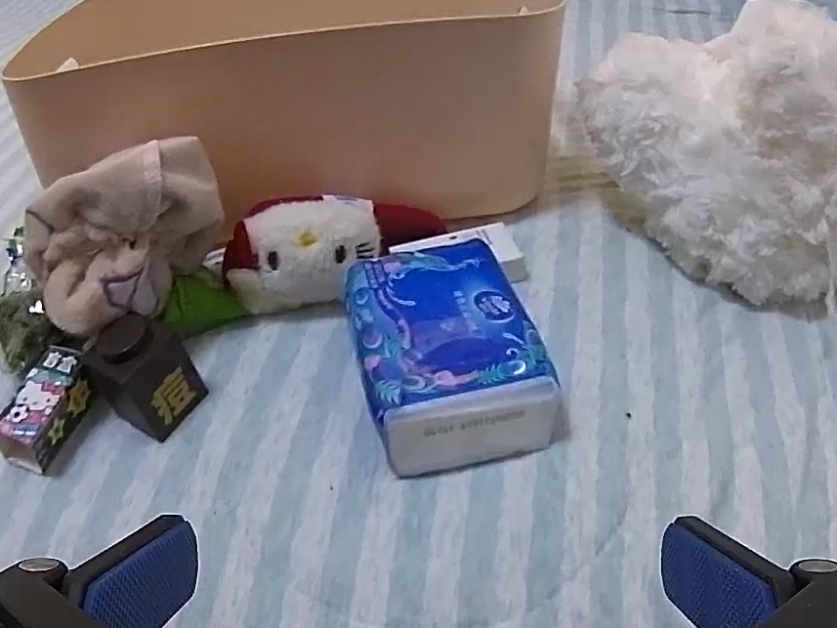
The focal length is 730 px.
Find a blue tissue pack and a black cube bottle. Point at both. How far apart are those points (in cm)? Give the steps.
Blue tissue pack: pixel (452, 355), depth ≈ 27.4 cm
Black cube bottle: pixel (149, 388), depth ≈ 27.6 cm
Offset in the image plane ≈ 12.1 cm
Depth offset = 27.6 - 27.4 = 0.2 cm
Distance = √(offset in the image plane² + depth offset²) = √(12.1² + 0.2²) = 12.1 cm
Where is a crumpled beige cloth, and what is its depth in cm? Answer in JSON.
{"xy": [121, 225], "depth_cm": 27.2}
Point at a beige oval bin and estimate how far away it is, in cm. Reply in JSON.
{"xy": [289, 90], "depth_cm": 30.9}
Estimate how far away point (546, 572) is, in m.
0.25
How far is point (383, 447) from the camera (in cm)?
28.7
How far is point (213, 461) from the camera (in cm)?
27.9
